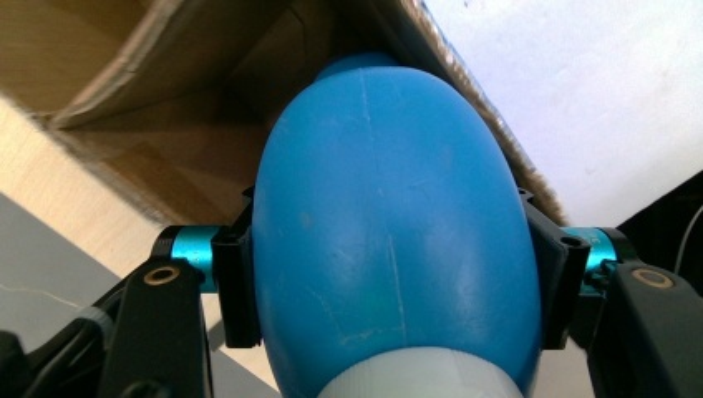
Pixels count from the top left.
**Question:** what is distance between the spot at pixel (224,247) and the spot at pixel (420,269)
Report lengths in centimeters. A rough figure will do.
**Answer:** 4

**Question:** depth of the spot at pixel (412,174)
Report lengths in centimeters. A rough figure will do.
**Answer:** 7

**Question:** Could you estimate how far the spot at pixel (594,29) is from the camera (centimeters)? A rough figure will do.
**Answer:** 24

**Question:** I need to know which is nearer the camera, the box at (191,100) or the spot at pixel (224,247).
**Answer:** spot at pixel (224,247)

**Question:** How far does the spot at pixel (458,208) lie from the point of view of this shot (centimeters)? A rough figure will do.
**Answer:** 7

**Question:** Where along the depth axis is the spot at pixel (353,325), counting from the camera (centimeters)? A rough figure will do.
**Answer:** 7

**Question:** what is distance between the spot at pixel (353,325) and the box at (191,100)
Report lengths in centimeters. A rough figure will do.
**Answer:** 16

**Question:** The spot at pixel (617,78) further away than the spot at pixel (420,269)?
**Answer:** yes

